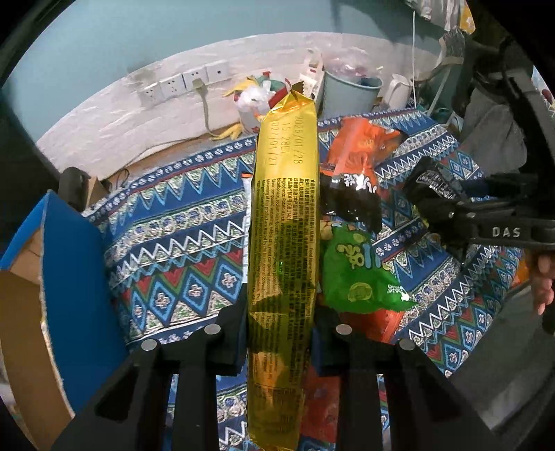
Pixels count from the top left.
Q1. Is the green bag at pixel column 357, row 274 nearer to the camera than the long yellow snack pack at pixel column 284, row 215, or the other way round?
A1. The long yellow snack pack sits closer.

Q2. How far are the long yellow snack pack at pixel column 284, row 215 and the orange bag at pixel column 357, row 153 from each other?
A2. Looks like 16.2 cm.

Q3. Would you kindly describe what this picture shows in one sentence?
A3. A black gripper holds a long gold packet over a table with a patterned blue cloth, where other colourful packets lie, while another gripper on the right holds a dark packet and a blue box stands on the left.

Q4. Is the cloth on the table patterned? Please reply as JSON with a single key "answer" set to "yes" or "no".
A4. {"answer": "yes"}

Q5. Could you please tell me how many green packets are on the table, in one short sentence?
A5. There is one green packet on the table.

